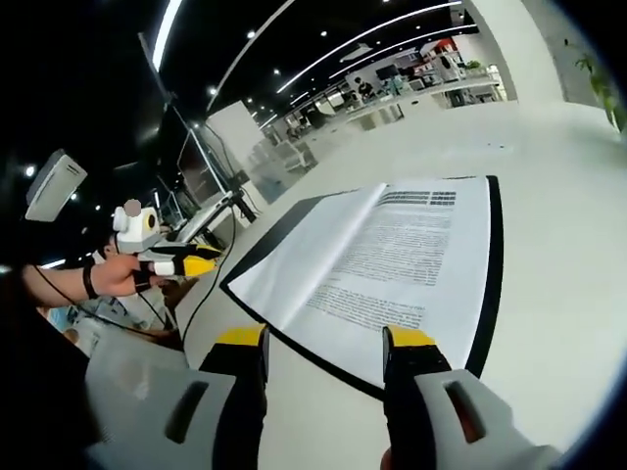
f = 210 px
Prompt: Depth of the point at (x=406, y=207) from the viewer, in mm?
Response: That's 276 mm.

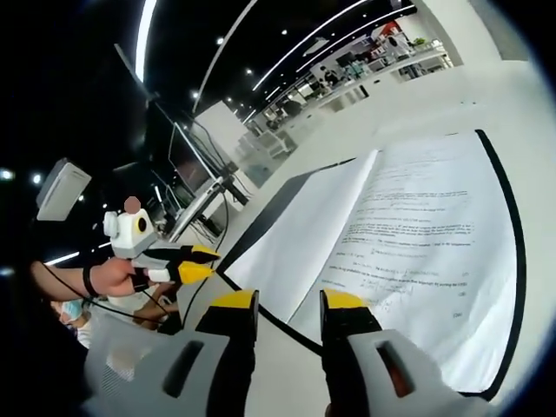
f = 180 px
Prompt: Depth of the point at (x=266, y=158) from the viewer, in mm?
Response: That's 3596 mm.

